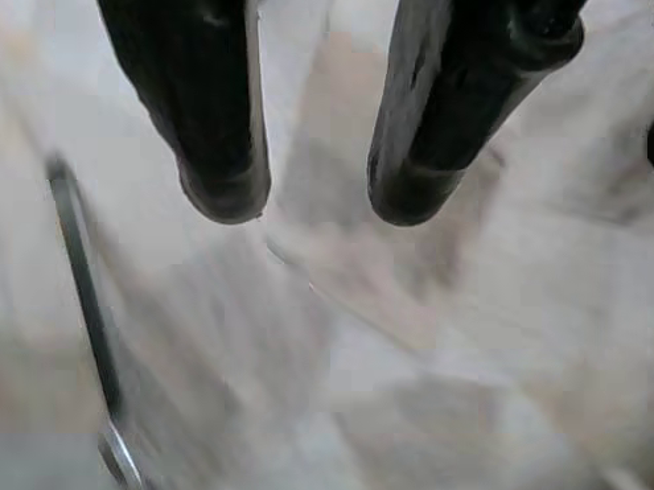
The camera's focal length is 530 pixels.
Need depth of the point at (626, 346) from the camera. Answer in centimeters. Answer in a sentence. In camera coordinates, the point at (626, 346) has a depth of 92.7 cm.
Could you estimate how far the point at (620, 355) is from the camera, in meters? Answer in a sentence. Looking through the camera, the point at (620, 355) is about 0.930 m away.
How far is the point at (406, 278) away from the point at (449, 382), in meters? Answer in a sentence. From the point at (406, 278) to the point at (449, 382) it is 0.208 m.
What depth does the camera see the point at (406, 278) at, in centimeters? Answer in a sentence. The point at (406, 278) appears at a camera distance of 78.5 cm.
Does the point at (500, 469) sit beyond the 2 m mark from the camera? Nope
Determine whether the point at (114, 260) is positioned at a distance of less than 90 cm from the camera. Yep
